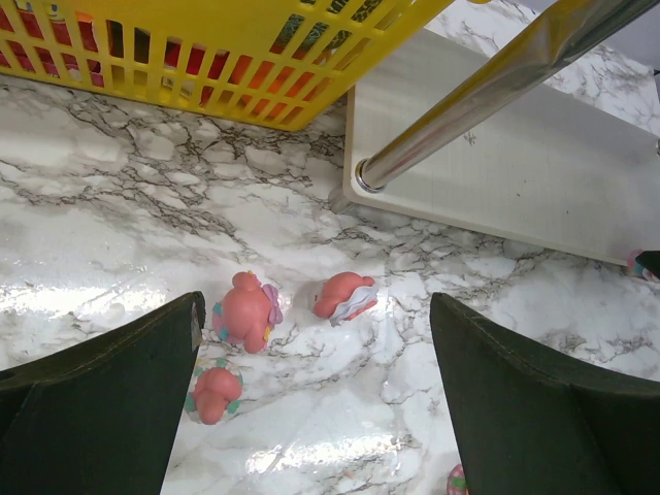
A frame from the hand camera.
**How far must the jaws travel forward to reach the level of the basket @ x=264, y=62? Tell me briefly.**
Approx. 194 millimetres.

**For alignment with the basket, would you move the gripper left or right? Answer in a sentence.**
It's left for the basket.

